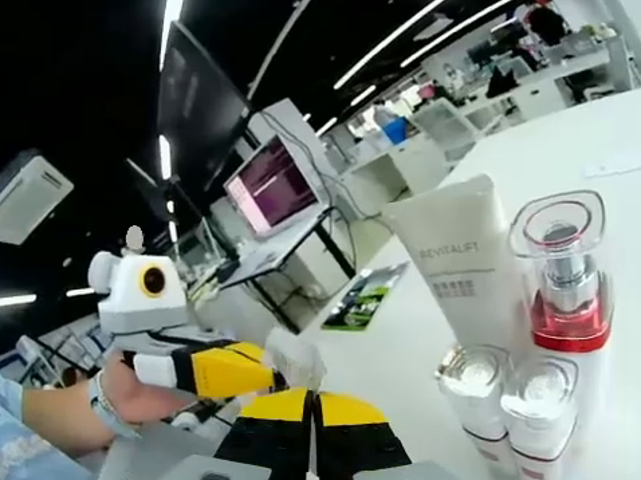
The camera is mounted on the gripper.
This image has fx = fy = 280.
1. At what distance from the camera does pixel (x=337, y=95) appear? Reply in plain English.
The picture puts pixel (x=337, y=95) at a depth of 191.2 inches.
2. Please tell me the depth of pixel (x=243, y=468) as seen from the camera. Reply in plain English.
The distance between the lens and pixel (x=243, y=468) is 1.9 inches.
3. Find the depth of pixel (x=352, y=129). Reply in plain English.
Relative to the camera, pixel (x=352, y=129) sits at a depth of 193.5 inches.
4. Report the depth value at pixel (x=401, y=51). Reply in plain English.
Relative to the camera, pixel (x=401, y=51) sits at a depth of 170.0 inches.
